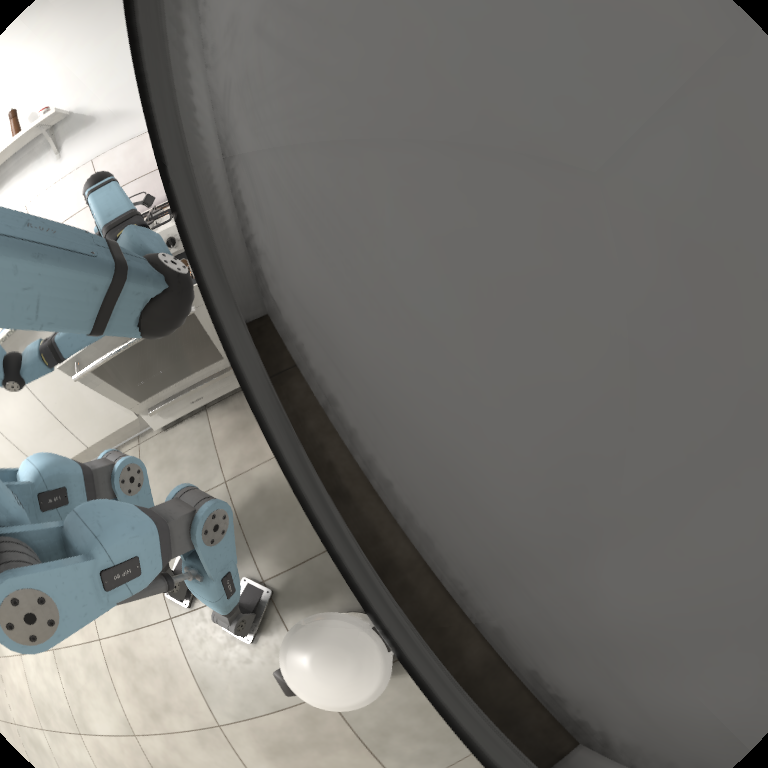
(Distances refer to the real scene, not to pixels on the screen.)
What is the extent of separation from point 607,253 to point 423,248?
162 mm

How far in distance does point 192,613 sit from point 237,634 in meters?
0.282

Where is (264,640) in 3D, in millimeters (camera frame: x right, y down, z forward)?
(-399, 856, 742)

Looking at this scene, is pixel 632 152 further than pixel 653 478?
No

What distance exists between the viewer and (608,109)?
0.073 meters

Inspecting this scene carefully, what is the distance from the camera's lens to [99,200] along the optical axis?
0.296 m

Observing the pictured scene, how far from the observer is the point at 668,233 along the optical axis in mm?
84

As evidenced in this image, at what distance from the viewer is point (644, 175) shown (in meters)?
0.079

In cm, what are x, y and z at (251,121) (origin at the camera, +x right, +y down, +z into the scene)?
(-30.9, -61.1, 50.0)

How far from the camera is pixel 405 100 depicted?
16.7cm

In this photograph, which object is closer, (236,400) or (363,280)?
(363,280)

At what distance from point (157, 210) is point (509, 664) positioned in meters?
2.193

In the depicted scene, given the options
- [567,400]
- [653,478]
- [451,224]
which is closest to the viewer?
[653,478]

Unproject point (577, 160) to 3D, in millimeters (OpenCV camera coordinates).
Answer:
(94, -108, 103)

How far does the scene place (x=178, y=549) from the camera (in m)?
0.478

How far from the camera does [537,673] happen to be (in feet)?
1.484

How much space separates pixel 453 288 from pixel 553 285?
0.097 metres

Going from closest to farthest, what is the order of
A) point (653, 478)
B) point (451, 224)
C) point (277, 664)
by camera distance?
point (653, 478) → point (451, 224) → point (277, 664)

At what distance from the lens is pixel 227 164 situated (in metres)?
1.063

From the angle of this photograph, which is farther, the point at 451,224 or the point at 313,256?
the point at 313,256

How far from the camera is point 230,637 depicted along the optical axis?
735 millimetres

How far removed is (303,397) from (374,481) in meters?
0.586

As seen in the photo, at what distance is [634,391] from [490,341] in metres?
0.119
